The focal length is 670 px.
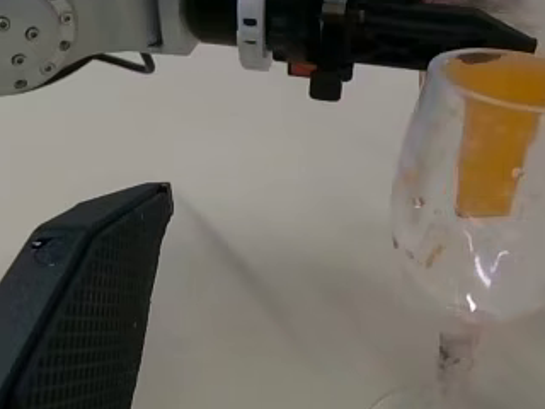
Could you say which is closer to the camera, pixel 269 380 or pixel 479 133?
pixel 479 133

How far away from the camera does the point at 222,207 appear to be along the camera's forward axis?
45.0 centimetres

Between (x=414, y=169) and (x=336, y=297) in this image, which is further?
(x=336, y=297)

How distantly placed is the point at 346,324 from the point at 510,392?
0.09m

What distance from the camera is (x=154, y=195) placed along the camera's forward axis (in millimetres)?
98

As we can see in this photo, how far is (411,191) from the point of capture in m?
0.23

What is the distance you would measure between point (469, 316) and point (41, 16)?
0.20 meters

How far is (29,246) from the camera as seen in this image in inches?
3.03

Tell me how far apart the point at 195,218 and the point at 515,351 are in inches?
8.19

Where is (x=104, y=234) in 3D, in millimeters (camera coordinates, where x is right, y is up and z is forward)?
(-19, -3, 80)

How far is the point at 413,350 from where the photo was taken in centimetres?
34.5

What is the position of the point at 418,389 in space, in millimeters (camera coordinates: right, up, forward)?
(70, -87, 323)

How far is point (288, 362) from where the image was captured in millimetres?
337

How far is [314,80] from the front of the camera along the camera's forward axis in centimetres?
28.3

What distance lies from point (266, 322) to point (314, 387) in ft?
0.16

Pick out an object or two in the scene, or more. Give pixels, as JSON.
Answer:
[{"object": "glass", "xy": [491, 174]}]

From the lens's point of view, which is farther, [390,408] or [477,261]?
[390,408]

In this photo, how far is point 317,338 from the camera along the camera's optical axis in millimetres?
351
